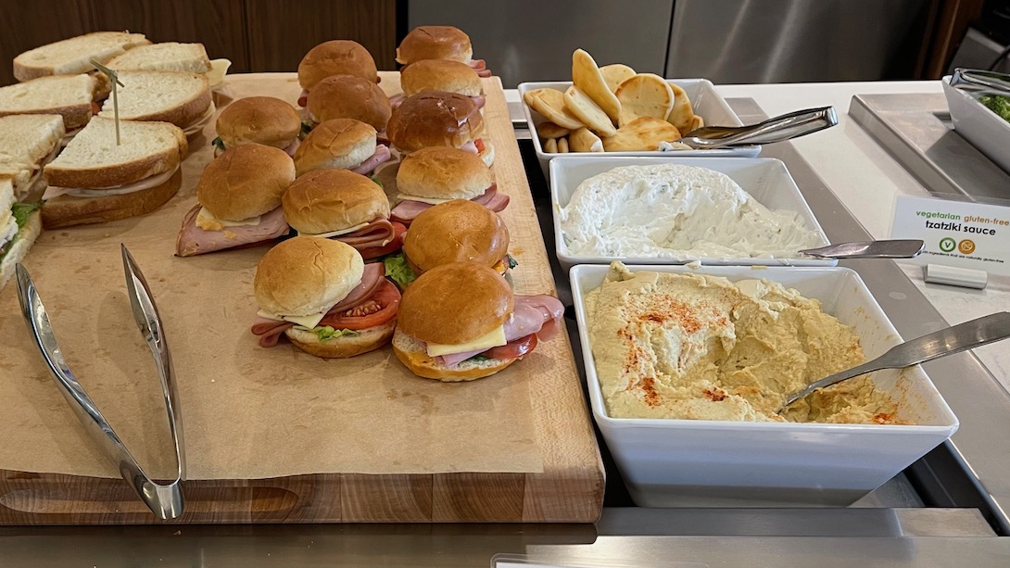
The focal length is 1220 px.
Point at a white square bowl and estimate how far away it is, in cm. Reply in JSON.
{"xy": [771, 444], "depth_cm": 56.2}
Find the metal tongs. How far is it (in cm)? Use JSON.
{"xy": [89, 411], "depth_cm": 58.9}
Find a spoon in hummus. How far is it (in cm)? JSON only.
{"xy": [926, 349], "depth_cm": 58.3}
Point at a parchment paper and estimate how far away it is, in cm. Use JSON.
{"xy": [112, 363], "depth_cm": 68.4}
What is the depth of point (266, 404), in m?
0.64
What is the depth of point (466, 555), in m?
0.57
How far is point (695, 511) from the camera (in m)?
0.59
